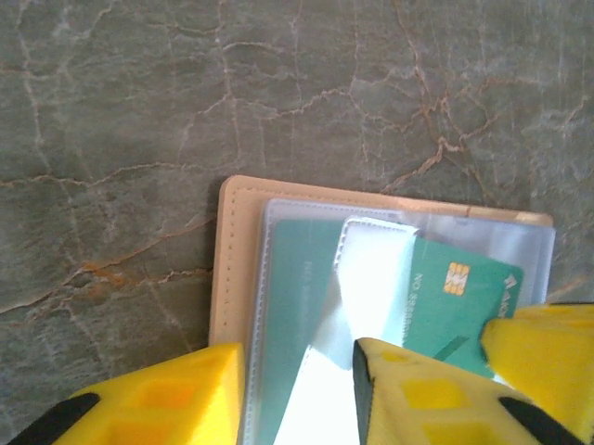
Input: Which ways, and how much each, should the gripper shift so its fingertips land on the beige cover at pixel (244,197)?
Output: 1.5 cm left; 3.4 cm up; 2.7 cm forward
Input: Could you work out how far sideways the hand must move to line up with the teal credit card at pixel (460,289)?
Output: 5.8 cm right
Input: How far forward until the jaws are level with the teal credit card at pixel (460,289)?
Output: Around 3.8 cm
